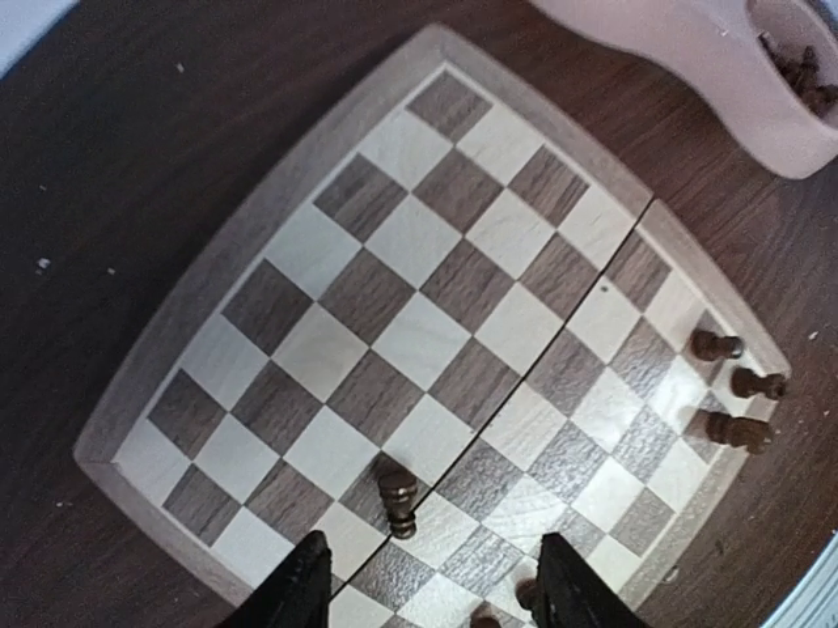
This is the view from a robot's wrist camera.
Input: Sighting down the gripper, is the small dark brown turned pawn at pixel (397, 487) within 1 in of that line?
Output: No
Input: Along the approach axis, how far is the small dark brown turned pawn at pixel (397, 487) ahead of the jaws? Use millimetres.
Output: 71
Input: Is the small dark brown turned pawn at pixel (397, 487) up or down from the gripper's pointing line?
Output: down
